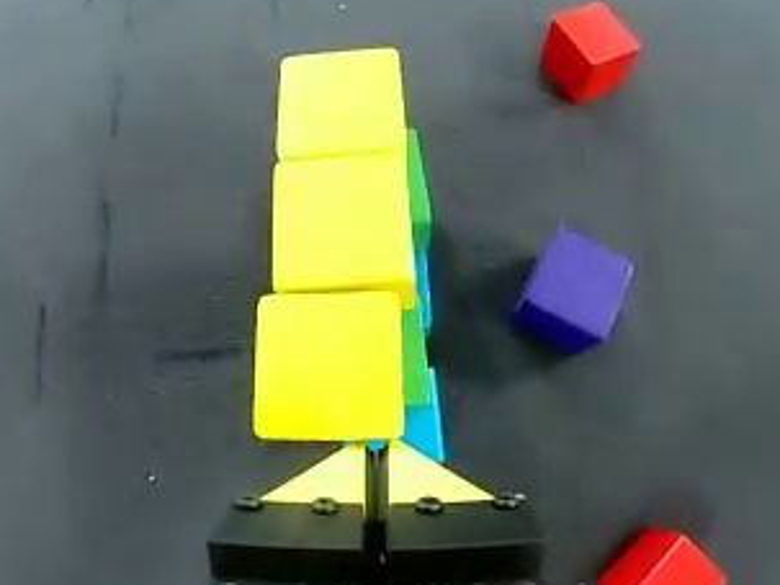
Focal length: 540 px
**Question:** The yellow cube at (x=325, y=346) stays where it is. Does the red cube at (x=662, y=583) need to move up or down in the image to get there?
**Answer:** up

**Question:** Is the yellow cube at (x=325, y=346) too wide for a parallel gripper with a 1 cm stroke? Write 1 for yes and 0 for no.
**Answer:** 1

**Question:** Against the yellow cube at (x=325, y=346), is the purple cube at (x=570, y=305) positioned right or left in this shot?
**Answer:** right

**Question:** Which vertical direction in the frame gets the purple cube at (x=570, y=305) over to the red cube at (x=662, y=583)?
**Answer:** down

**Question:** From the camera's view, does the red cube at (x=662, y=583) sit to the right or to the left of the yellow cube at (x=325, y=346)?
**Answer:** right

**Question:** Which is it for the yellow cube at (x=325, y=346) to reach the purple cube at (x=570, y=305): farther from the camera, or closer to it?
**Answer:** farther

